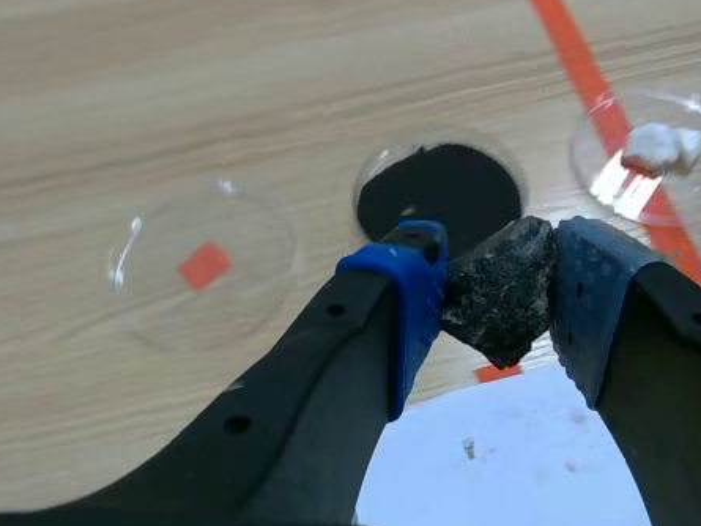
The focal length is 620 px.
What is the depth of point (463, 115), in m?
0.349
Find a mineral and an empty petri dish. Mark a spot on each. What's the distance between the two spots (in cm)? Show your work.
Mineral: at (501, 274), depth ~ 14.0 cm
Empty petri dish: at (203, 262), depth ~ 30.6 cm
Difference across the image ~ 12.8 cm
Depth difference = 30.6 - 14.0 = 16.6 cm
Distance = sqrt(difference across the image**2 + depth difference**2) = sqrt(12.8**2 + 16.6**2) = 21.0 cm
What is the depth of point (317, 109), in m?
0.353
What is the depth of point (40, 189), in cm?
33.1
